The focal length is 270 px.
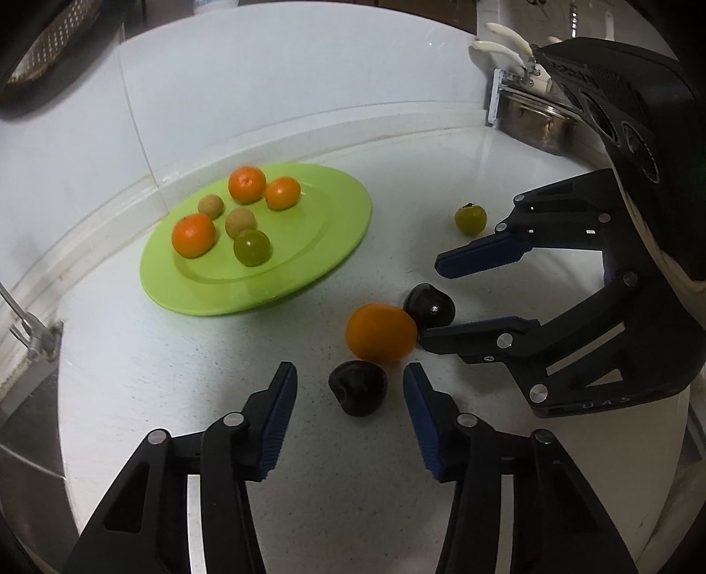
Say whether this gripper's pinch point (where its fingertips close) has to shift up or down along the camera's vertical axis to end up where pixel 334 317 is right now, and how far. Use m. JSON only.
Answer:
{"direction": "up", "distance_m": 0.023}

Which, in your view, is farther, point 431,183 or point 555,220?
point 431,183

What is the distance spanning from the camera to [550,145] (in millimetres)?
427

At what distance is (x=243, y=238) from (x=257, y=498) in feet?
0.549

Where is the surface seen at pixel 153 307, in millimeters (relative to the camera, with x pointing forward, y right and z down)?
(184, -166, 7)

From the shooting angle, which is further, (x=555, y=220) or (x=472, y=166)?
(x=472, y=166)

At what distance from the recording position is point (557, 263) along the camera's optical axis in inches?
7.93

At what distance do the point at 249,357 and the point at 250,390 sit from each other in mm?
22

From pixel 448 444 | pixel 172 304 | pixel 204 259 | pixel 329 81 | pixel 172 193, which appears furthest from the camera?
pixel 329 81

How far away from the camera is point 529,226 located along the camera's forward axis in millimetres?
113

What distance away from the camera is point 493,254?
134 millimetres

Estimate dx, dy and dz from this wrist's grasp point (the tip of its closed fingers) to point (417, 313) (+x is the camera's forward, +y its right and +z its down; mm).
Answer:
(17, 37, -27)

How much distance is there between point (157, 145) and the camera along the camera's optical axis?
0.220m

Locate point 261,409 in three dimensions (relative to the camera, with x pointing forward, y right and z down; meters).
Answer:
(0.081, -0.030, 0.036)

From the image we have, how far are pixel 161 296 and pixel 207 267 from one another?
0.157 ft

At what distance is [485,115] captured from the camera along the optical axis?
507mm

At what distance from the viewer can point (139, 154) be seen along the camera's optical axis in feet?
0.693

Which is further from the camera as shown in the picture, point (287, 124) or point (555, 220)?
point (287, 124)

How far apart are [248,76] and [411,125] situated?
302 mm

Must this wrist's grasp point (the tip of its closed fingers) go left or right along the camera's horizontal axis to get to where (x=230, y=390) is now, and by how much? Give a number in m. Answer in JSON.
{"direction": "left", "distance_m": 0.070}

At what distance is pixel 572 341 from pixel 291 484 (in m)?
0.138

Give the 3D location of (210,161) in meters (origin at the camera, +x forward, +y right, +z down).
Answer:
(0.276, -0.176, -0.172)

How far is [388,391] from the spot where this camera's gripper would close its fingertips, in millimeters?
27

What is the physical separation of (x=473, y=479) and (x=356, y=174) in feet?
1.057

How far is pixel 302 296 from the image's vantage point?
184 mm

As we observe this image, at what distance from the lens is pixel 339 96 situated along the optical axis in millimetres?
321

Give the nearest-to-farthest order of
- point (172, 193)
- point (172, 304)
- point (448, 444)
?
point (448, 444), point (172, 304), point (172, 193)
